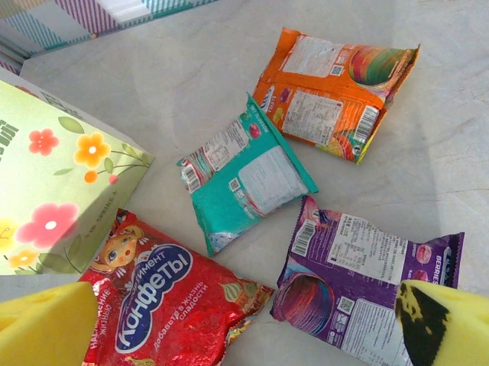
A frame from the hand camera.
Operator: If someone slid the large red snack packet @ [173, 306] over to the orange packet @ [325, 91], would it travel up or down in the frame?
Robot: up
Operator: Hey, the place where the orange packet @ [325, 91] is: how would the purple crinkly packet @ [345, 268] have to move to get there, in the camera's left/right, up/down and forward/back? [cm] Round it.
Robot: 0 centimeters left / 17 centimeters up / 6 centimeters forward
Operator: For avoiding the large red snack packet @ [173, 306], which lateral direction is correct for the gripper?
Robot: right
